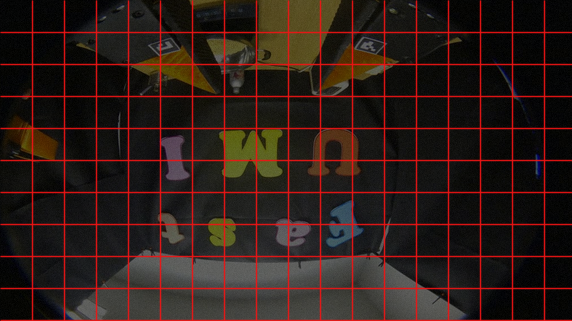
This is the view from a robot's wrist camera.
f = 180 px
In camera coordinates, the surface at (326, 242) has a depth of 108.8 cm.
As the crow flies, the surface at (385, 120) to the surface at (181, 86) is 121.7 cm.
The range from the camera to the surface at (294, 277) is 179.9 cm.
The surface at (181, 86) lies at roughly 82.3 cm from the camera.
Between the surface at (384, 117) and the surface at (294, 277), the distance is 216.0 cm.
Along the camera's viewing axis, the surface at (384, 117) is 94.8 cm out.
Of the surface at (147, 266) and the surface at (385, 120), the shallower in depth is the surface at (385, 120).
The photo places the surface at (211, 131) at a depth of 93.8 cm.
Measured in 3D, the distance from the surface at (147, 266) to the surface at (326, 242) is 221.1 cm.
